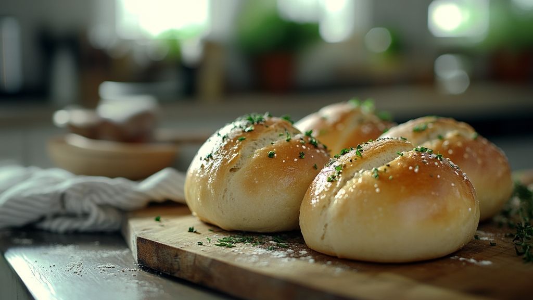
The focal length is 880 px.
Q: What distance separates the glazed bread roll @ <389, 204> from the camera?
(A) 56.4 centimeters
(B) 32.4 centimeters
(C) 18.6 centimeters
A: (A) 56.4 centimeters
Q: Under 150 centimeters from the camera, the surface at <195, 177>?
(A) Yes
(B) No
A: (A) Yes
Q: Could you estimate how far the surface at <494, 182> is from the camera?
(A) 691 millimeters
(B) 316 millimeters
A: (A) 691 millimeters
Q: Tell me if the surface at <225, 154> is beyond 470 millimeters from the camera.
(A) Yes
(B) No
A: (A) Yes
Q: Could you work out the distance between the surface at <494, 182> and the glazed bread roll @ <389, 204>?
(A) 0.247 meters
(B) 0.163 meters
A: (B) 0.163 meters
